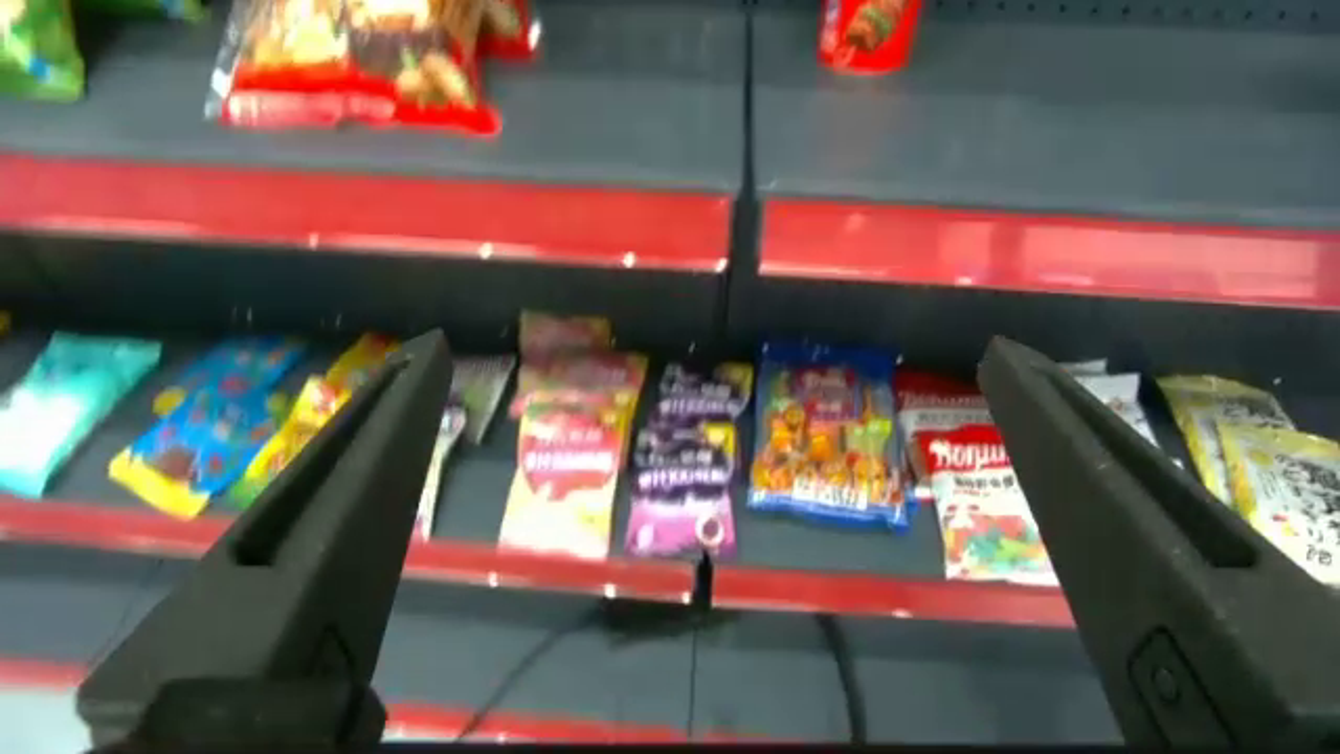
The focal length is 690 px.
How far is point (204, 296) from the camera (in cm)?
85.6
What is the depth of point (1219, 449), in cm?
71.5
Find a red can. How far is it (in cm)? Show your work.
Pixel: (859, 49)
Edges: (821, 36), (913, 36)
Size in the image = 913 - 821 = 92 px
Actual size ≈ 6.1 cm
Depth = focal length * actual size / size in the image = 690 * 6.1 / 92 = 45.8 cm
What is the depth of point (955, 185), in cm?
36.3
